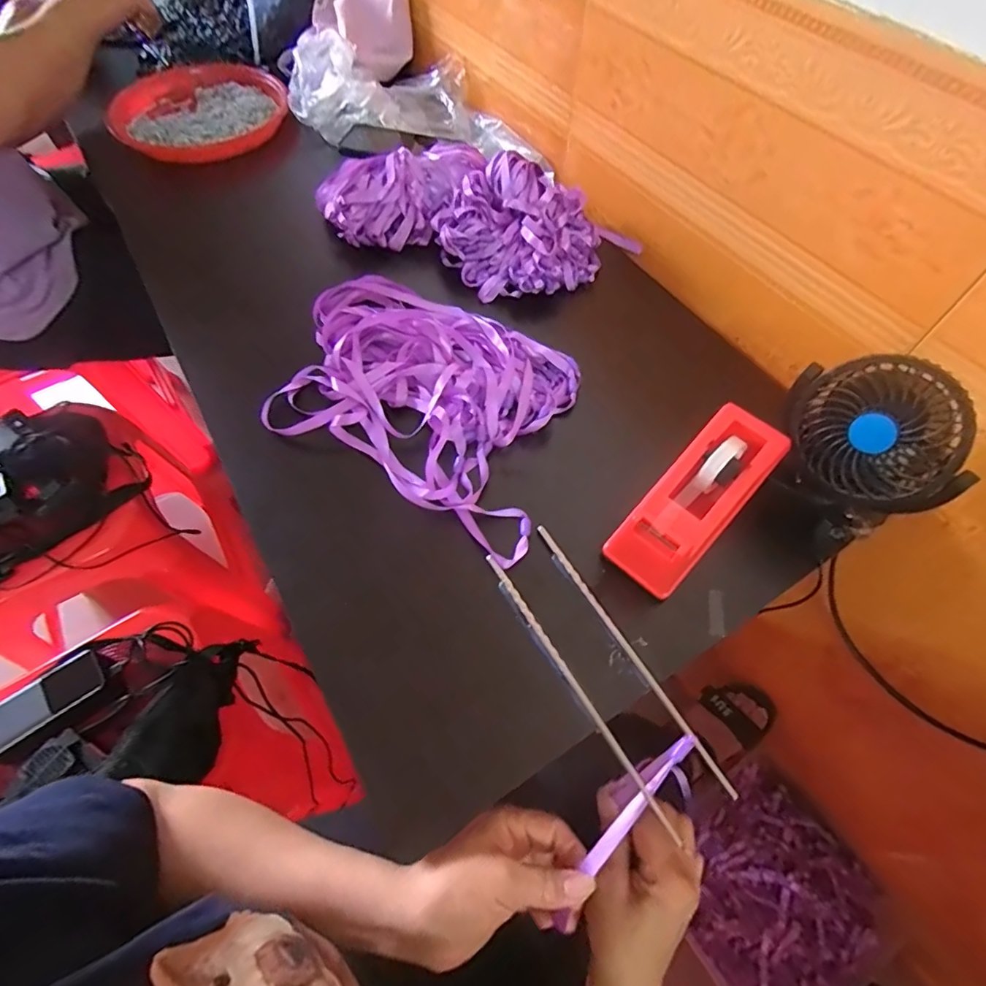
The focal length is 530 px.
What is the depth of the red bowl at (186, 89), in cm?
75.8
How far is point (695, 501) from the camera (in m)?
0.37
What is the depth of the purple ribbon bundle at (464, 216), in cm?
60.0
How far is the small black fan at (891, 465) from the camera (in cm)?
39.6
